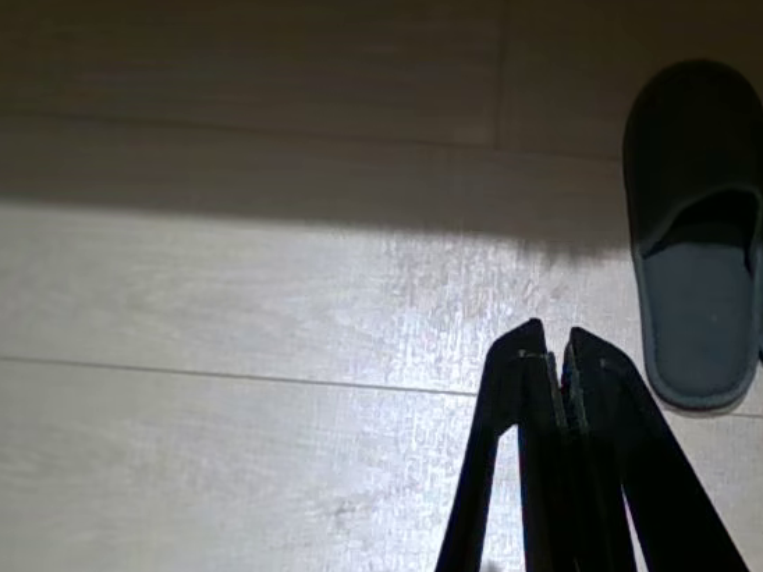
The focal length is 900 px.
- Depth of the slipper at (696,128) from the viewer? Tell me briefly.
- Maybe 0.650 metres.
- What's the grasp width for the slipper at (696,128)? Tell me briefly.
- About 0.091 metres.
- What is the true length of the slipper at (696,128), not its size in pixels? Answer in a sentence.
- My estimate is 0.270 metres.
